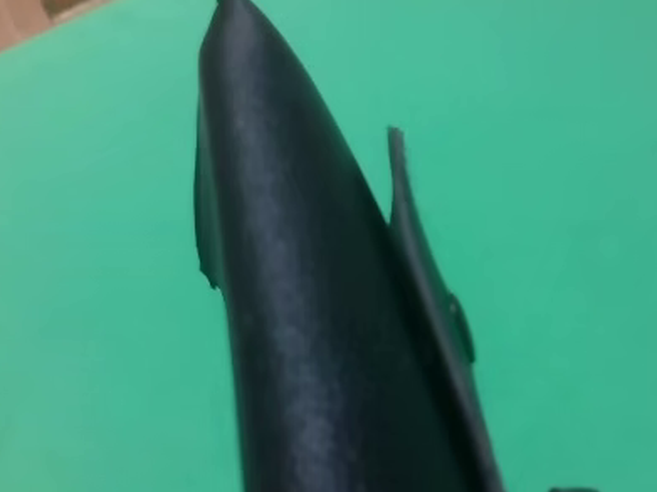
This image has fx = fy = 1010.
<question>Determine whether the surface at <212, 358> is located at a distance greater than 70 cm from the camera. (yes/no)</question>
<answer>no</answer>
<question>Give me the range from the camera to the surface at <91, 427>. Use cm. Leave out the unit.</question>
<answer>40.2</answer>
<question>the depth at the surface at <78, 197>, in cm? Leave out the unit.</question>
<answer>49.9</answer>
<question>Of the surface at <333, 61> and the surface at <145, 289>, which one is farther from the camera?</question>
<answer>surface at <333, 61></answer>
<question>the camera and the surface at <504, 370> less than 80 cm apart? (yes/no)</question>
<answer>yes</answer>
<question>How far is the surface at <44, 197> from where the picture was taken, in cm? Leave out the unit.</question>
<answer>50.8</answer>
